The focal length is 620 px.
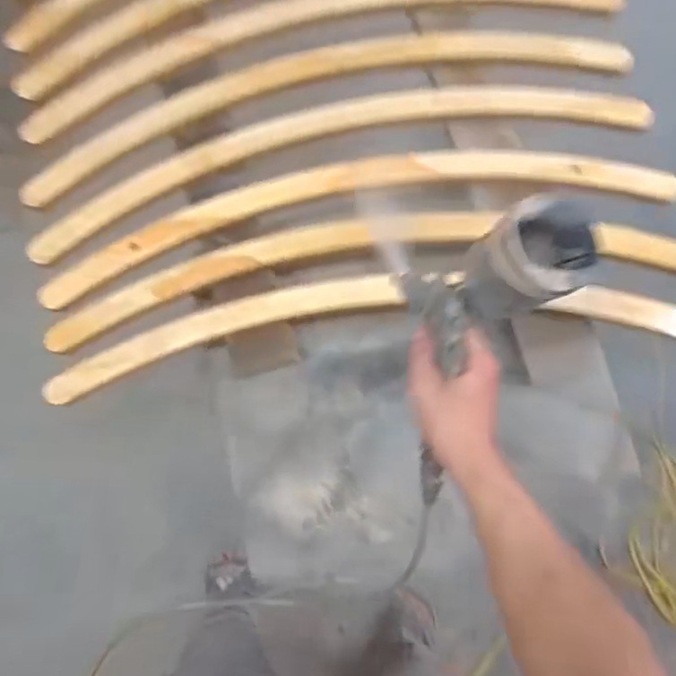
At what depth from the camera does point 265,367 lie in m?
0.873

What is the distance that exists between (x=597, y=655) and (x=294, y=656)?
919mm

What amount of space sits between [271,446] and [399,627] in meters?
0.668

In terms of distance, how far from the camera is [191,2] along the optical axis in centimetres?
100.9

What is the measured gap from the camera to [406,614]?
1.306 metres

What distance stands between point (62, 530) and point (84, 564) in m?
0.097

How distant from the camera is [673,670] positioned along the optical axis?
130.8cm

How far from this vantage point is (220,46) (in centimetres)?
100.4

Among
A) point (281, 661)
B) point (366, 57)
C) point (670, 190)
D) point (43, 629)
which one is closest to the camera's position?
point (670, 190)

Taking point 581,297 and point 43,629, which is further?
point 43,629

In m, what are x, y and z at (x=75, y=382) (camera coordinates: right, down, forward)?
(-0.332, 0.056, 0.789)

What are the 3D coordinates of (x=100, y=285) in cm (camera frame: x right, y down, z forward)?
(-32.8, -7.3, 86.2)

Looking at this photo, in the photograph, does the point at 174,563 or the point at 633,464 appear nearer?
the point at 633,464

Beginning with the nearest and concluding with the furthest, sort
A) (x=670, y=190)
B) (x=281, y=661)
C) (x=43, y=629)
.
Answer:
(x=670, y=190)
(x=281, y=661)
(x=43, y=629)

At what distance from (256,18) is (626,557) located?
129.1 centimetres

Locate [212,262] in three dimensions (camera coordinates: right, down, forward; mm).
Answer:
(-173, -105, 864)

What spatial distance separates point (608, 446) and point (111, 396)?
1.154 meters

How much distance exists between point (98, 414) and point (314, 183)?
930 millimetres

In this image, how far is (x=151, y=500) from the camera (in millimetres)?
1539

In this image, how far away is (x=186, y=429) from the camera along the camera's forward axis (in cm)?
156.6

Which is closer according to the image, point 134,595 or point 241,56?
point 241,56

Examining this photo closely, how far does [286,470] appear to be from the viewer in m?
0.867

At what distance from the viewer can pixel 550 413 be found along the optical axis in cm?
86.9
